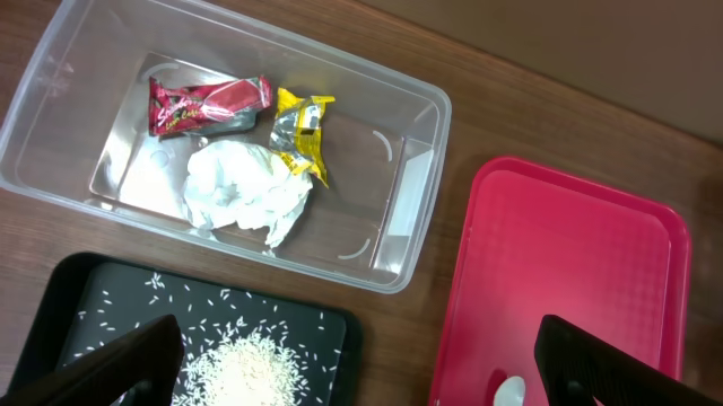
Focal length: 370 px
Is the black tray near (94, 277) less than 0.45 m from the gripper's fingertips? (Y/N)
Y
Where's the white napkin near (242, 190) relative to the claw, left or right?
left
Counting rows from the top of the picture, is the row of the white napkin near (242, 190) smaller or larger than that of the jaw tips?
smaller
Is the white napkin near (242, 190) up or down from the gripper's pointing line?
down
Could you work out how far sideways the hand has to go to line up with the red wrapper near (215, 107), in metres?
left by 0.139 m
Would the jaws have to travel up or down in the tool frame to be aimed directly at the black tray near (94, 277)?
down
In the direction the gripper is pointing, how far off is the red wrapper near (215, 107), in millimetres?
280 mm
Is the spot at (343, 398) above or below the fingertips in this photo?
below
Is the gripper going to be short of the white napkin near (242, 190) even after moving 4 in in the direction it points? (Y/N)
Y
